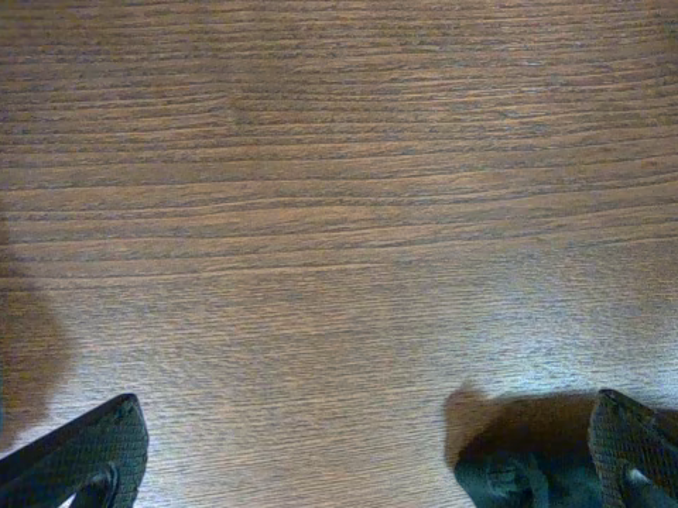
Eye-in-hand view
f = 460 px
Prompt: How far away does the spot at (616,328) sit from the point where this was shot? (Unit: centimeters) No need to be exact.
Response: Close to 18 centimeters.

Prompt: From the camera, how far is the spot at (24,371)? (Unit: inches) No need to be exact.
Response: Roughly 7 inches.

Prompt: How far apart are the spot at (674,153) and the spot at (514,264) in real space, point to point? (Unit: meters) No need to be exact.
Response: Straight line: 0.07 meters.

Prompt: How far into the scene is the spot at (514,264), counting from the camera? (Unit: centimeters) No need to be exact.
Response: Looks like 17 centimeters.

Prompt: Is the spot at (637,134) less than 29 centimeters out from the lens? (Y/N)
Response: Y

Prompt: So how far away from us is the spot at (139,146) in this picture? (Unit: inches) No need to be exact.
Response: 6 inches.

